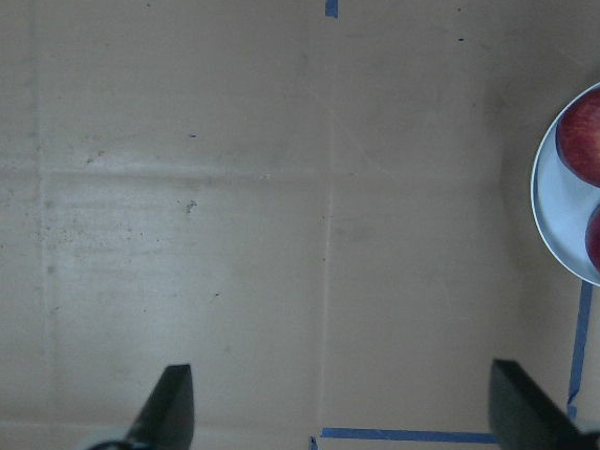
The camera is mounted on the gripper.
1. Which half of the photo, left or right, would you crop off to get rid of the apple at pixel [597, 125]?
right
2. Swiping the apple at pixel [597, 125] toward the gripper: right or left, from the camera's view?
left
